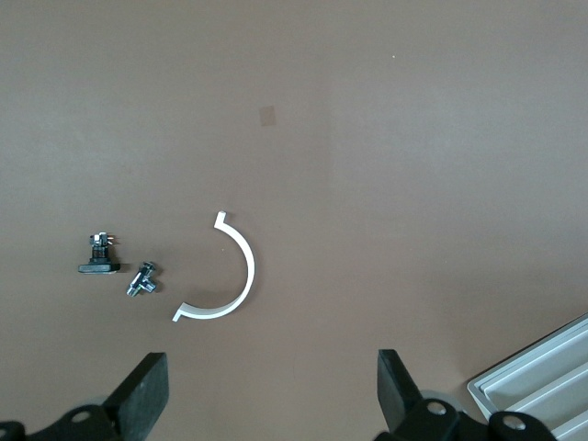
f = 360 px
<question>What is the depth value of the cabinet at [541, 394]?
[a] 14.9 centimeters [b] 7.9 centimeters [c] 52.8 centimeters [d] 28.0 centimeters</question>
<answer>[c]</answer>
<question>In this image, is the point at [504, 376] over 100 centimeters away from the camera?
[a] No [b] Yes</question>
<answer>[a]</answer>
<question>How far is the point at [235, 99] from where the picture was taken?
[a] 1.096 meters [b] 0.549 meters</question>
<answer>[b]</answer>
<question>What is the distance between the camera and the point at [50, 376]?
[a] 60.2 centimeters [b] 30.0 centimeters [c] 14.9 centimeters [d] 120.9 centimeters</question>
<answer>[a]</answer>
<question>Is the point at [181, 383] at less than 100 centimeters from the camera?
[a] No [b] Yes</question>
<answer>[b]</answer>
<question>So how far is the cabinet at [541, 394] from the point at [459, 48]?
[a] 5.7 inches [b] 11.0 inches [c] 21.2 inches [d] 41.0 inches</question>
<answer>[c]</answer>
